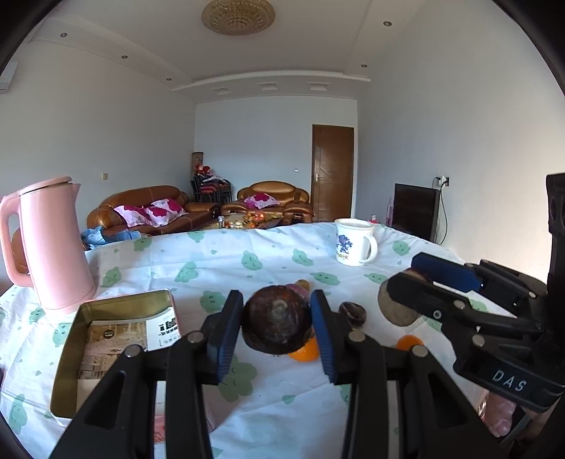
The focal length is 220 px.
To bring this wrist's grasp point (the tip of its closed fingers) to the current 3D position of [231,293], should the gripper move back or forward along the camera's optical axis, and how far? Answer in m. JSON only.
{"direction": "back", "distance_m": 0.020}

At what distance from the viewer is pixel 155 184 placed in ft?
10.43

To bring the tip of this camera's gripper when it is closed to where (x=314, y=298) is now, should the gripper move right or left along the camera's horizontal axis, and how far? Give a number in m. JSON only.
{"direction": "right", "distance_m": 0.020}

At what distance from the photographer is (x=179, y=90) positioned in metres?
3.16

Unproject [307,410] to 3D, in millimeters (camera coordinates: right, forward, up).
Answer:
(29, 152, -156)

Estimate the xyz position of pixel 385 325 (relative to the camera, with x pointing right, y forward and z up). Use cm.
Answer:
(15.9, 26.8, -12.1)

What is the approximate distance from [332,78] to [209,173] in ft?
10.14

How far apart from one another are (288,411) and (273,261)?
36.3 cm

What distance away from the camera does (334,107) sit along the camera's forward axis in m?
3.78

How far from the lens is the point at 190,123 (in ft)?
12.95

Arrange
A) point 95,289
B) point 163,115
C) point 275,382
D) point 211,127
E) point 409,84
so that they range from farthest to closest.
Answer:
point 211,127, point 163,115, point 409,84, point 95,289, point 275,382

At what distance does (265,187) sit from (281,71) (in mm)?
2247

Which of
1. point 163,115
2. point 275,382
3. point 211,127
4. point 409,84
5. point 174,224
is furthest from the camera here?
point 211,127

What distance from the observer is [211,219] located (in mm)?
3310

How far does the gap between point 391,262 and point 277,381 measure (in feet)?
1.34

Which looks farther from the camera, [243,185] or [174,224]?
[243,185]

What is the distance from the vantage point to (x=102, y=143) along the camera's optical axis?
6.272 feet

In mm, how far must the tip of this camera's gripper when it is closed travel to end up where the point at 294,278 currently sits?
288

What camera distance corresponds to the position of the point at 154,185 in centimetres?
316.5

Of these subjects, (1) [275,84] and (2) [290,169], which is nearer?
(1) [275,84]

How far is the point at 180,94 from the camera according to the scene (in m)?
3.34

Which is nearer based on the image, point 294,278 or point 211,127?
point 294,278

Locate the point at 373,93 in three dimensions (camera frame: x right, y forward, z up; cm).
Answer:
(158.7, 263.6, 242.1)

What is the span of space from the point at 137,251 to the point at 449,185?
190.6 cm

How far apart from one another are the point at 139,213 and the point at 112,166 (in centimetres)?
93.9

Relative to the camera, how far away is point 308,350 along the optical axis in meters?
0.21

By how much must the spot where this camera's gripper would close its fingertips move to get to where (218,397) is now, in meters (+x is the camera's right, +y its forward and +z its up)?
(-0.056, 0.033, -0.116)
